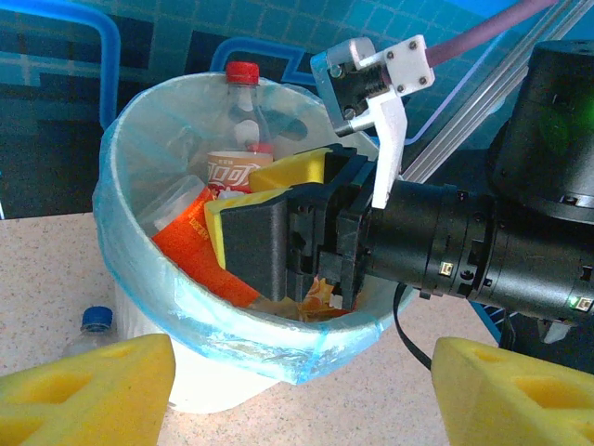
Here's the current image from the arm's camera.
**Question:** Of the surface at (552, 153) and the surface at (106, 145), which sits deeper in the scene?
**Answer:** surface at (106, 145)

**Question:** Tell me the distance between the camera and the surface at (511, 197). Use inches. A rough figure will do. Number only.
**Answer:** 6

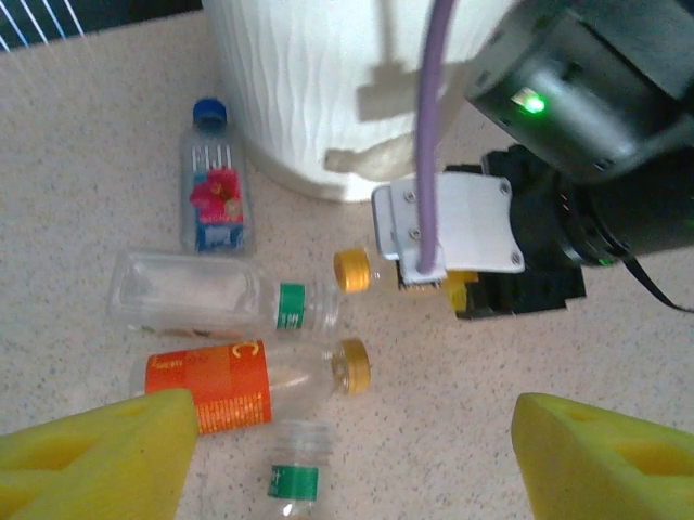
**Question:** Of the surface at (357, 499) and the surface at (580, 65), which sits deeper in the scene?
**Answer:** surface at (357, 499)

**Question:** Tell me the distance between the camera and the surface at (126, 223). Use inches. A rough figure will do. Number only.
**Answer:** 15

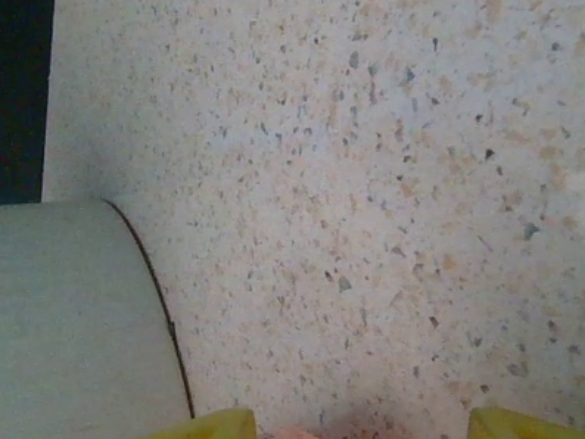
**Question:** Of the surface at (528, 240) and the surface at (254, 19), which sits deeper in the scene?
**Answer:** surface at (254, 19)

**Question:** Tell me the distance between the camera and the surface at (435, 41). Use inches. A rough figure will do. Number only.
**Answer:** 4

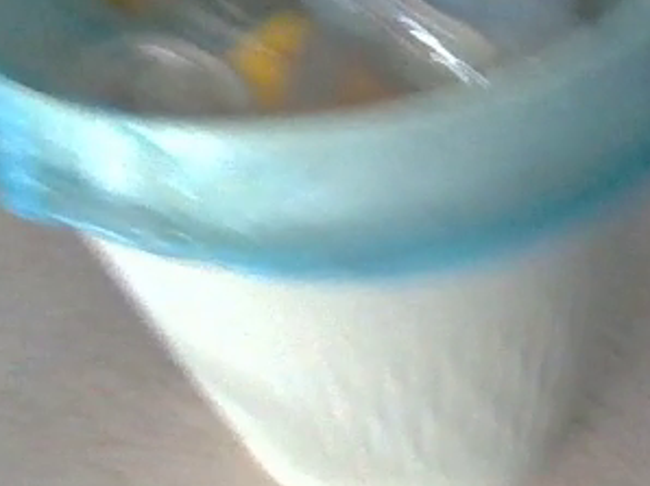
**Question:** Of the surface at (110, 360) and the surface at (297, 186), which sits deeper in the scene?
**Answer:** surface at (110, 360)

**Question:** Tell me the distance between the camera and the surface at (83, 356). Use inches. A rough figure will do. Number only.
**Answer:** 21

